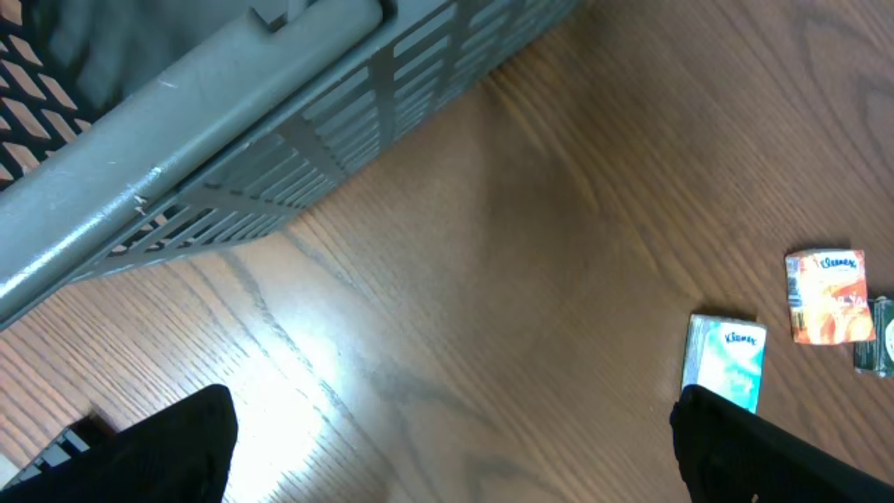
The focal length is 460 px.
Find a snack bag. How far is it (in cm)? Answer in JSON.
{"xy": [827, 271], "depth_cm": 35.4}
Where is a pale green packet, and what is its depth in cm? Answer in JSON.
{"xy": [724, 341], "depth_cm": 34.4}
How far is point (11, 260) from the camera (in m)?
0.10
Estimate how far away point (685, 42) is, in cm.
37.7
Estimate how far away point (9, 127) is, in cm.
23.9
